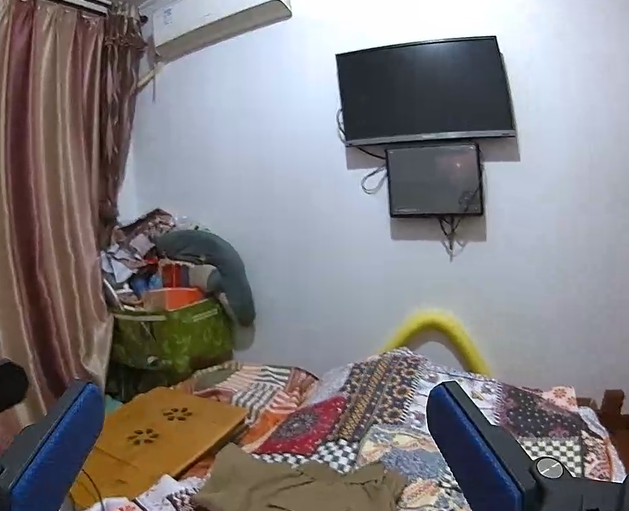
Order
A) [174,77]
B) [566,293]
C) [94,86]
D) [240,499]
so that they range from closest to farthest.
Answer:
[240,499] → [566,293] → [94,86] → [174,77]

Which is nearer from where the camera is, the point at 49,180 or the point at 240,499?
the point at 240,499

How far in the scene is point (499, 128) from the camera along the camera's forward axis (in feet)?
4.47

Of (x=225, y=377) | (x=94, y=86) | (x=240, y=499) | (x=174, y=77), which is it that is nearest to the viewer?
(x=240, y=499)

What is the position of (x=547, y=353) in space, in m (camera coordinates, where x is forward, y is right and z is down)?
(1.429, 1.026, 0.399)

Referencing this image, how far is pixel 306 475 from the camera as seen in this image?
568 millimetres

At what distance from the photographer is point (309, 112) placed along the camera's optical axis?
1.73 metres

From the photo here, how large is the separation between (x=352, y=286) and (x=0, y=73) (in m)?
1.99

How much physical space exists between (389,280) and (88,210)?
1.53 meters

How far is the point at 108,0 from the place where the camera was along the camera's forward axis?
180.5cm

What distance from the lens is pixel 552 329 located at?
55.70 inches

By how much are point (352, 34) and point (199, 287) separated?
4.633 ft

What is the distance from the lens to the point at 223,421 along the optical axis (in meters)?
0.91

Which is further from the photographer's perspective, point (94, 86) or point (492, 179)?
point (94, 86)

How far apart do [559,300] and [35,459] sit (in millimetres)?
1736

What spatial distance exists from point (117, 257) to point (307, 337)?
3.506 feet

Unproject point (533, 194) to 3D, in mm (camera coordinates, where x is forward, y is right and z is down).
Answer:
(1401, 906, -259)

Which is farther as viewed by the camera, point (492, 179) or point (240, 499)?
point (492, 179)

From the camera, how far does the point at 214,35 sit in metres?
1.84

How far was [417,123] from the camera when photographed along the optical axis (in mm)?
1482

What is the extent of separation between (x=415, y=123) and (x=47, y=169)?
1.71 m

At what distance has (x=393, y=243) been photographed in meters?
1.66

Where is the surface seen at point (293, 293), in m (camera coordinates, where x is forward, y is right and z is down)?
(1.857, -0.099, 0.180)
